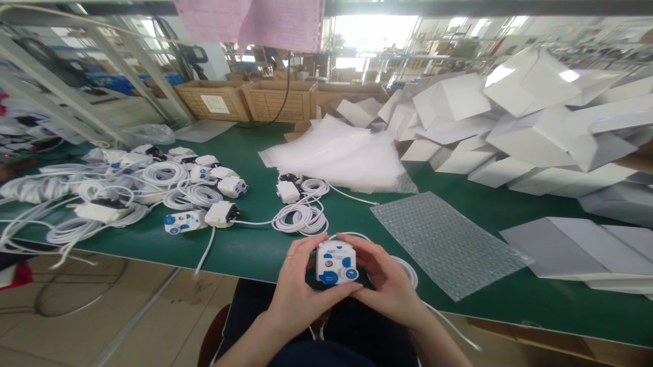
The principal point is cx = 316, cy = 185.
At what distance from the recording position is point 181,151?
1.751ft

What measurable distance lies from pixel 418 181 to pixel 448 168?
126 millimetres

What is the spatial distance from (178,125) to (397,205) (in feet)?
3.690

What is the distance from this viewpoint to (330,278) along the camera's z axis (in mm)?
210

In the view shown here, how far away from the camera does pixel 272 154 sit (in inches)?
18.64

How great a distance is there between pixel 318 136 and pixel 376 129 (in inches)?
8.74

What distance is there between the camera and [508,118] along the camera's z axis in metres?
0.360

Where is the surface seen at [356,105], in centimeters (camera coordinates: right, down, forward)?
(13.8, -36.3, 55.2)

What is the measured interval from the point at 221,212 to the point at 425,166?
0.670 meters

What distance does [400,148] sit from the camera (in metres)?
0.551

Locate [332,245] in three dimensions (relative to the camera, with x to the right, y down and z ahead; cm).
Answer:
(2.3, 11.2, 22.7)

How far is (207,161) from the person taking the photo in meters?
0.475

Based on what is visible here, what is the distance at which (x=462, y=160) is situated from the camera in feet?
1.570

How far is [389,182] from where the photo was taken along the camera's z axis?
1.428 ft

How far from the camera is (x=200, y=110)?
79.9 cm

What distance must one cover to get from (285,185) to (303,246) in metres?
0.229

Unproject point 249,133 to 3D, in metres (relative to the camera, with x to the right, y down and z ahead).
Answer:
(-0.407, -0.425, 0.991)
